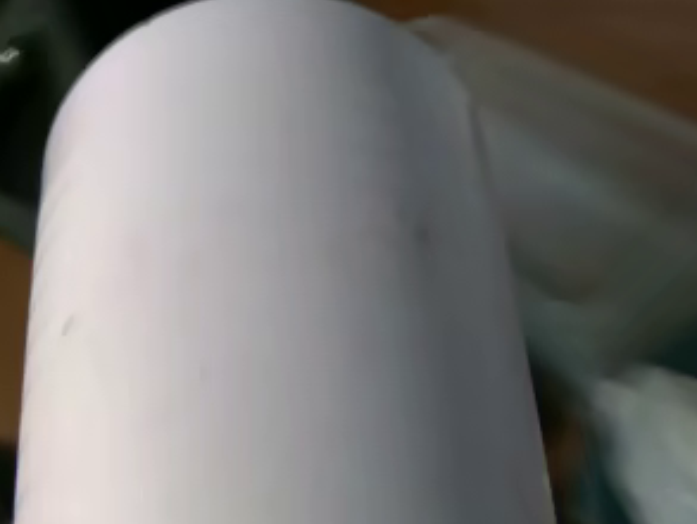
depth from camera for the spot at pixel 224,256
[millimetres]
85 mm
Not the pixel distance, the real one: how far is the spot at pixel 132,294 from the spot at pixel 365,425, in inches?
1.2 in
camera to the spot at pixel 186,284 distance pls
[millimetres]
84 mm
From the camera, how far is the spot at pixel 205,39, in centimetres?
10.1 cm
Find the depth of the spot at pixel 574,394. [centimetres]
45.0 cm
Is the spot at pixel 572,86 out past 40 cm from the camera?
Yes
